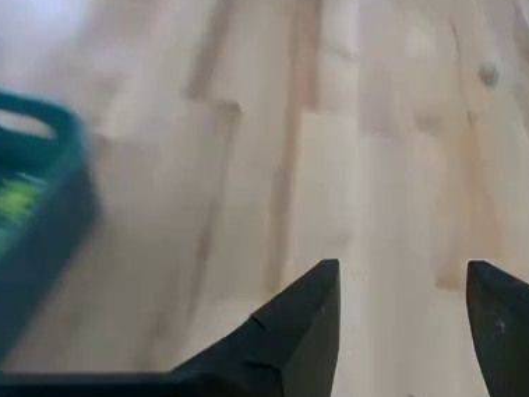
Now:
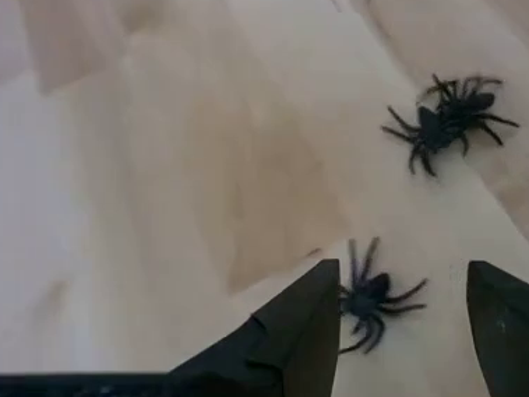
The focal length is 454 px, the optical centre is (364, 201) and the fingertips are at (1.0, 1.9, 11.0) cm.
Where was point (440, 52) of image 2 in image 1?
out of view
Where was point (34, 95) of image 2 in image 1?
[354, 131]
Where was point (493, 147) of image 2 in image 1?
out of view
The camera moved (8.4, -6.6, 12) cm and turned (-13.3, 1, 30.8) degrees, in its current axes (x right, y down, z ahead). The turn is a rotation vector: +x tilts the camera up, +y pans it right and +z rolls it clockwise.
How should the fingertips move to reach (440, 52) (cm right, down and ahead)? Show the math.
Same point in image 1: out of view, so can't triangulate
Estimated depth ≈ 16.8 cm
Right of the camera = (x - centre x) × depth / focal length = (440 - 364) × 16.8 / 454 = 2.8 cm
Down from the camera = (y - centre y) × depth / focal length = (52 - 201) × 16.8 / 454 = -5.5 cm
Offset = (right, down, depth) - fingertips = (2.8, -5.5, 16.8) - (1.0, 1.9, 11.0) = (1.8, -7.4, 5.8) cm
Between the fingers? no
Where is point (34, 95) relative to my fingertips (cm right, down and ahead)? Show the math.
Same point in image 1: (354, 131)
Lens distortion: small
With the camera's turn undone = (354, 131) rotated by (13.3, -1, -30.8) degrees = (280, 41)
Disparity in x = 280 - 34 = 246 px
Pixels from centre = 280 - 364 = -84 px
Depth = (focal length × move right - pixels from centre × move ahead) / disparity = (454 × 8.4 - (-84) × 12) / 246 = (3813.6 - (-1008)) / 246 = 4821.6 / 246 = 19.6 cm
Right of the camera ≈ -14.5 cm
Down from the camera ≈ -4.6 cm
Offset = (right, down, depth) - fingertips = (-14.5, -4.6, 19.6) - (1.0, 1.9, 11.0) = (-15.5, -6.5, 8.6) cm
Between the fingers? no
